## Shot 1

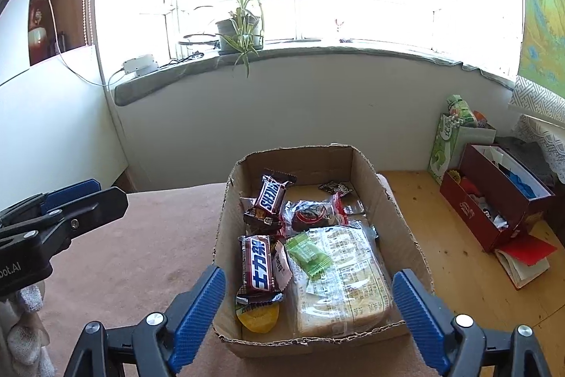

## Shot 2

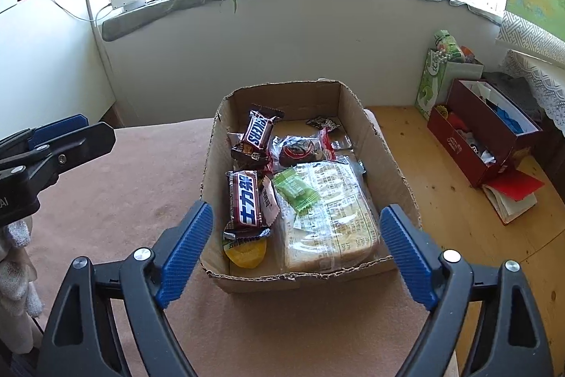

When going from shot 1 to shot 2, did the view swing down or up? Down
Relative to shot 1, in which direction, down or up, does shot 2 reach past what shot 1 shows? Down
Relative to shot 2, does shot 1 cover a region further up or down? Up
